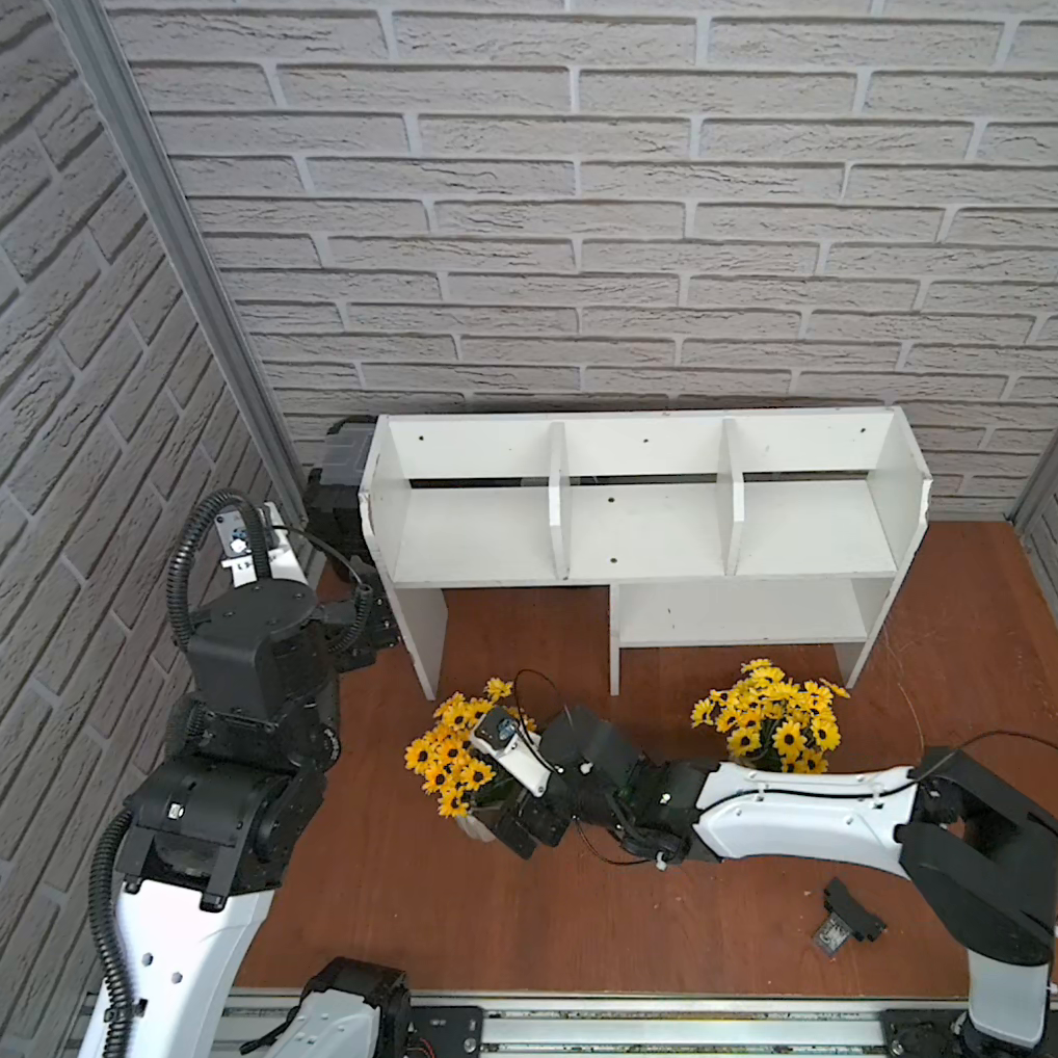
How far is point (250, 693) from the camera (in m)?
0.417
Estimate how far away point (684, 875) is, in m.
0.875
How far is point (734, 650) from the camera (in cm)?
106.6
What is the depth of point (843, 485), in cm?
92.0
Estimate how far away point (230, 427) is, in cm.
105.3
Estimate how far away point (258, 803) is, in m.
0.409
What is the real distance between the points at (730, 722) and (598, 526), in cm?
27.2
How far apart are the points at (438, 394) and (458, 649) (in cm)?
37.9
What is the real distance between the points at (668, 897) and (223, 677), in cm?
59.7
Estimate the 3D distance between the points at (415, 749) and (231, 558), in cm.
35.2
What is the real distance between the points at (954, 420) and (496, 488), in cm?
69.8
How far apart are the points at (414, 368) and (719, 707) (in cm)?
65.4
